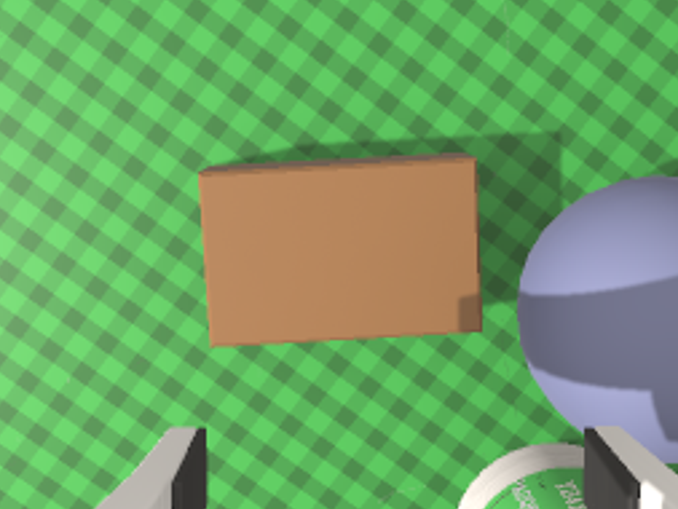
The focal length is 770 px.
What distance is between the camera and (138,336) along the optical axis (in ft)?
0.72

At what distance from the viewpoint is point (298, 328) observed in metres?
0.20

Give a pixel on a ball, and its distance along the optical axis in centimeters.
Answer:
(671, 317), 15.4 centimeters

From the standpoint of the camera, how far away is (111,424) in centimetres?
22.4

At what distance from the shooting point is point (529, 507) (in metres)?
0.20

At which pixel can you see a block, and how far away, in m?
(341, 250), 0.192 m
